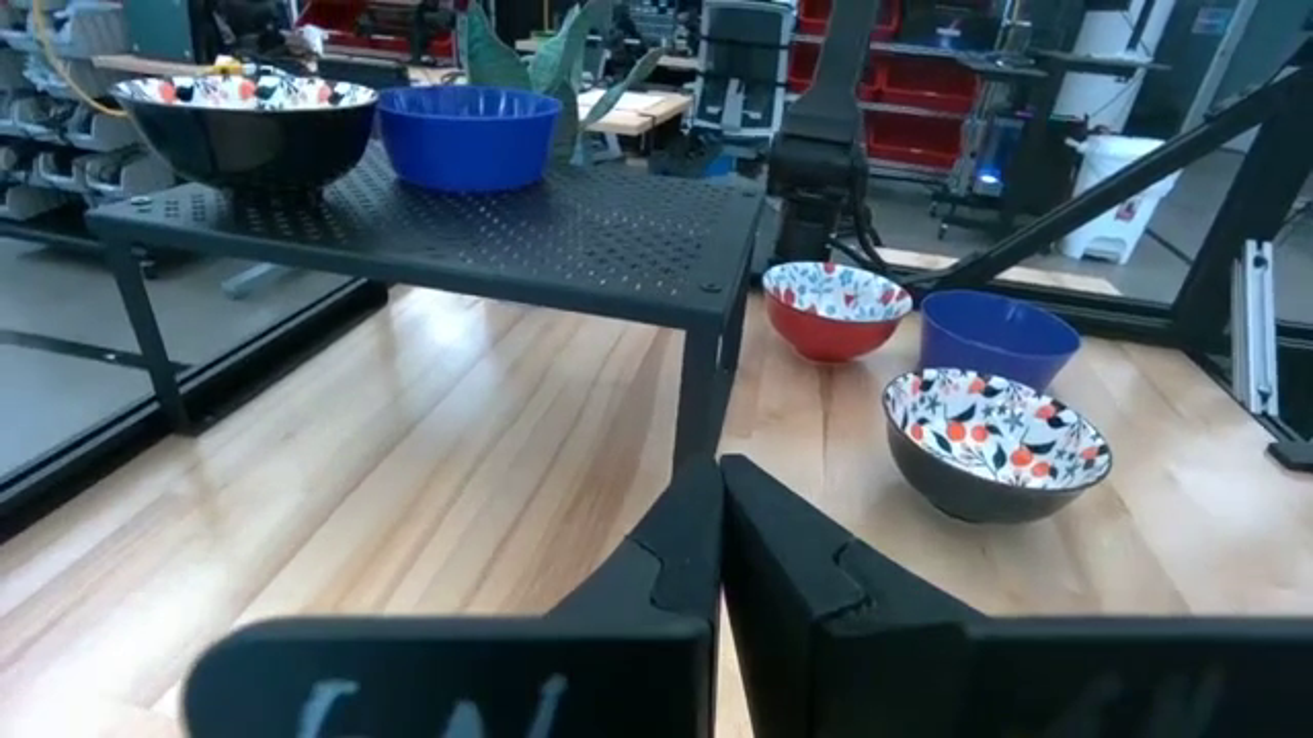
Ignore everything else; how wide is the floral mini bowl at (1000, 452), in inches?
4.6
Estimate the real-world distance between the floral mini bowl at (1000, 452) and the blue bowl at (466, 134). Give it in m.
0.372
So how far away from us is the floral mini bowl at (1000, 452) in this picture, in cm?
41.3
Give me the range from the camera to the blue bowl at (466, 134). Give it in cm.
37.2
